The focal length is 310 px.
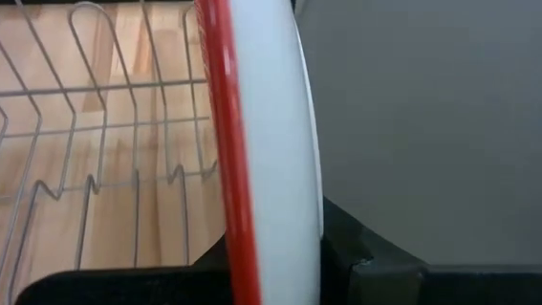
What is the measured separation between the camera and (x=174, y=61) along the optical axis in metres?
0.357

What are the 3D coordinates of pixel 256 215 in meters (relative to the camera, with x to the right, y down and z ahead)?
(-0.002, 0.011, 0.053)

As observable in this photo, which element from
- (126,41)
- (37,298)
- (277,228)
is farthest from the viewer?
(126,41)

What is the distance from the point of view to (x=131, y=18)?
400 mm

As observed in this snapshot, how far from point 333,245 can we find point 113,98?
31.0 cm

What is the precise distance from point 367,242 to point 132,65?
1.150 feet

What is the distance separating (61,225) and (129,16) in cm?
29.0

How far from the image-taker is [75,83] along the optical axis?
0.322 m

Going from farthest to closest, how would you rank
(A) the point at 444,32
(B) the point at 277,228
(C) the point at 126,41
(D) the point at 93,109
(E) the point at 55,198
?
(C) the point at 126,41, (D) the point at 93,109, (E) the point at 55,198, (A) the point at 444,32, (B) the point at 277,228

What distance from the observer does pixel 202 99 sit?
1.071ft

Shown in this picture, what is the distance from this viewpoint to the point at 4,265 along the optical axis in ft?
0.700

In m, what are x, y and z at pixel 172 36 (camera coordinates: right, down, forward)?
(-0.123, -0.145, 0.386)

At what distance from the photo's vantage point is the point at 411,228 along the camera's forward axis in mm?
161

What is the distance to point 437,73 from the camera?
5.85 inches

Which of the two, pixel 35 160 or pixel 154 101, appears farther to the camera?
pixel 154 101

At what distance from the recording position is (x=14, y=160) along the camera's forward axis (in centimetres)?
26.0

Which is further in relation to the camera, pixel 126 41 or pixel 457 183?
pixel 126 41

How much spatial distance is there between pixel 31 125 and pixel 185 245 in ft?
0.628

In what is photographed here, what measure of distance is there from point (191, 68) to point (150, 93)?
0.188 feet

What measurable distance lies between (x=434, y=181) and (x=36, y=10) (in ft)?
1.612

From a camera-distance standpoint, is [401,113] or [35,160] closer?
[401,113]

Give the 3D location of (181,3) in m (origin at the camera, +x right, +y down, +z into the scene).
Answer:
(-0.127, -0.210, 0.434)

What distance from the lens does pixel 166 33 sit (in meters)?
0.388
